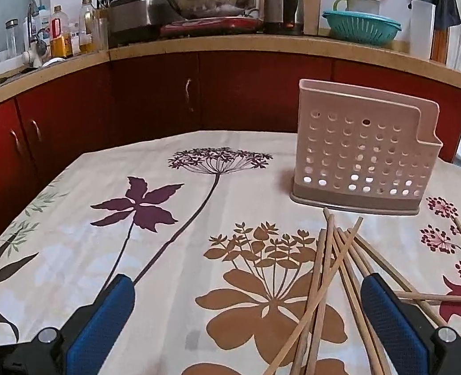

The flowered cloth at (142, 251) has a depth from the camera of 27.5 cm.
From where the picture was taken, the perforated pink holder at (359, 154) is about 28.4 cm away.
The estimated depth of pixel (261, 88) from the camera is 67.2 cm.
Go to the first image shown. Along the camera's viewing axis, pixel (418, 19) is 62.4 cm out.
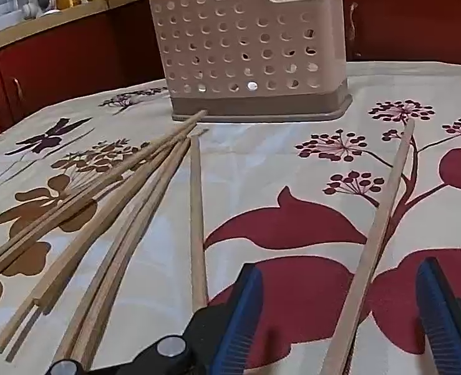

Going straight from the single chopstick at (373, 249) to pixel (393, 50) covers 53.5 cm.
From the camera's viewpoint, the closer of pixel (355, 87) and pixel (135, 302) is pixel (135, 302).
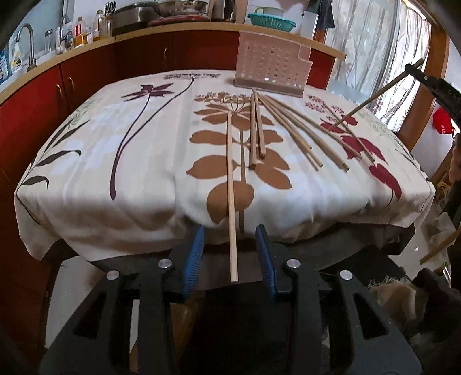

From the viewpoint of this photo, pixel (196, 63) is 65.8 cm away.
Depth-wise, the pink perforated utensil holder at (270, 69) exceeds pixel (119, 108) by 6.4 cm.
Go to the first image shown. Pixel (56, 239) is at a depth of 29.3 cm.
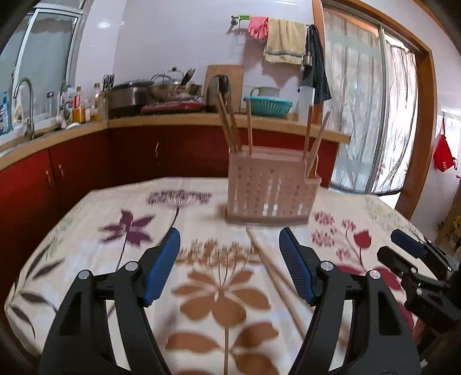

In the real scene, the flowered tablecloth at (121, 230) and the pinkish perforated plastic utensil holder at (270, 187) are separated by 30.1 cm, point to point.
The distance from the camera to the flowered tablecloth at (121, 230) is 29.5 cm.
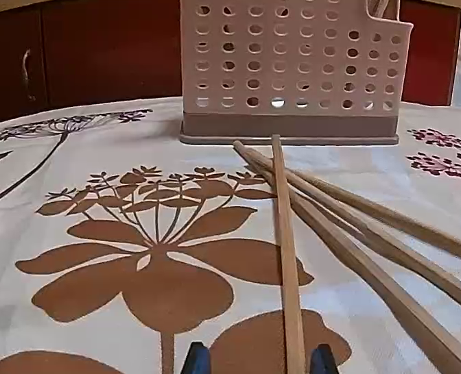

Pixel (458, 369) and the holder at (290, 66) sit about 24.5 cm from each other.
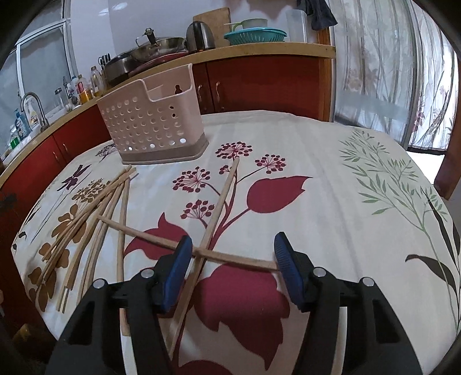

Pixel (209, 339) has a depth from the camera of 9.2 cm.
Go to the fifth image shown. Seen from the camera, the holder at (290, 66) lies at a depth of 30.5 cm.
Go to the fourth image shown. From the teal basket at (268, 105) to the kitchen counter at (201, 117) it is 41.0 cm.
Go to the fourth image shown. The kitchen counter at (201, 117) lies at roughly 64.0 cm from the camera.
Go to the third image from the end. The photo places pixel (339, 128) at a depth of 121.6 cm.
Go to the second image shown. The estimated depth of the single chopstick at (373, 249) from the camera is 16.3 cm.
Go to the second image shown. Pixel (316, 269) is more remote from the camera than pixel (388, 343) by 4.2 cm.
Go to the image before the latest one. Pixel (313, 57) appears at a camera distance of 30.2 cm.
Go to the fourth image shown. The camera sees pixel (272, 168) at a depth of 29.3 cm.
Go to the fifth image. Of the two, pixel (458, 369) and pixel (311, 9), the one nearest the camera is pixel (458, 369).
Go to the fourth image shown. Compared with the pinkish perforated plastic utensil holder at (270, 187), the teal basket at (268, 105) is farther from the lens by 54.1 cm.
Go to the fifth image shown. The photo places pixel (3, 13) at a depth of 67.1 cm.
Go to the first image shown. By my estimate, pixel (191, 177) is 39.7 cm from the camera.
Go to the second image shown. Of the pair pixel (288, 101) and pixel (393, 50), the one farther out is pixel (393, 50).
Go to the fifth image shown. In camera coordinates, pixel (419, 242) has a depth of 19.2 cm.
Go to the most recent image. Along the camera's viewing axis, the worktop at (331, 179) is 19.3 cm out.
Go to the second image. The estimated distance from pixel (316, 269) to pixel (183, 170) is 15.1 cm.
